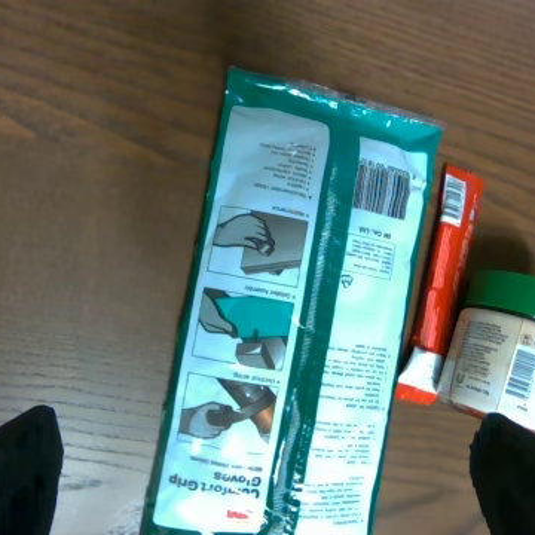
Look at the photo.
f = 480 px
Moving the barcode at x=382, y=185 the greatest distance sideways to touch a side border, which border, left or right, would it touch? Answer: Left.
Copying the photo's arrangement of the green lid and the barcode onto a shelf, which side would the barcode occupy, right or left? Answer: Left.
Viewing this photo on a small screen that starts at the top and scrolls down, which of the barcode or the packet at x=266, y=462 comes into view last? Answer: The packet.
Which way would a fan aimed from the packet at x=266, y=462 at the green lid push the air, right or left as seen by the camera? Answer: Right.
